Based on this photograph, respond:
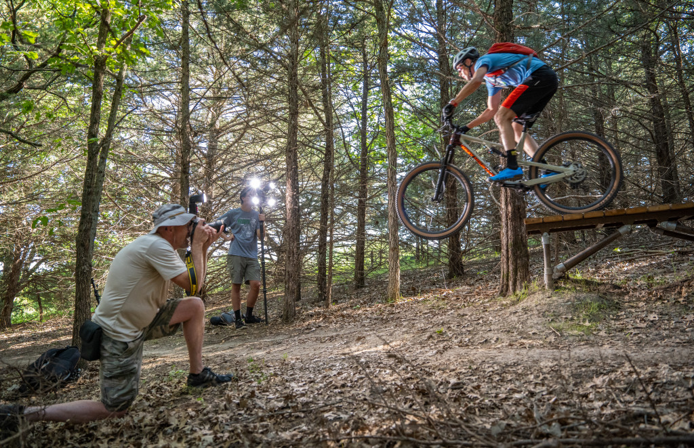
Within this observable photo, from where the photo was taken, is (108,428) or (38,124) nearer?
(108,428)

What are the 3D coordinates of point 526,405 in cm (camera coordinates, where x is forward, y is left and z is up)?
(303, -135, -136)

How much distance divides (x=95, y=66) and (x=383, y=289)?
6.93 metres

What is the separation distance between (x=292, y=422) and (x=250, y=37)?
7045 millimetres

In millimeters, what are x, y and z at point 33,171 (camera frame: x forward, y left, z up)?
(9742, 7579, 1270)

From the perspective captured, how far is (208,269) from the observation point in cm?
1065

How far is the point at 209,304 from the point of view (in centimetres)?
1105

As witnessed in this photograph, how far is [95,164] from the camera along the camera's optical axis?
543 centimetres

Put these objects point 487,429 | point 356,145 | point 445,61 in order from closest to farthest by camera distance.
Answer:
point 487,429 → point 445,61 → point 356,145

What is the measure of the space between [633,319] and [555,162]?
2526 mm

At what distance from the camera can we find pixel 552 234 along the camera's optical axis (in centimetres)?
923

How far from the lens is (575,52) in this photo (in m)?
8.77

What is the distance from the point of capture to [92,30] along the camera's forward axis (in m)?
9.28

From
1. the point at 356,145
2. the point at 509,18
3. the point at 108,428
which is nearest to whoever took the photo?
the point at 108,428

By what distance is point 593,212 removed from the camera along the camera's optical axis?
15.6ft

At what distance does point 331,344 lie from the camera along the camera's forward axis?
575 cm

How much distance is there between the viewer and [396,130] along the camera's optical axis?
1168 cm

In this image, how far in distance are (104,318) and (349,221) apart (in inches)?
297

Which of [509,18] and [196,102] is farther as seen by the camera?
[196,102]

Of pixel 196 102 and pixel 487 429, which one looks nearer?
pixel 487 429

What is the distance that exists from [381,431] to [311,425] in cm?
57

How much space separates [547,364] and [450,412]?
1580 mm

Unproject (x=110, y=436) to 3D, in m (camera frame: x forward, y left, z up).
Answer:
(3.16, 1.85, -1.67)
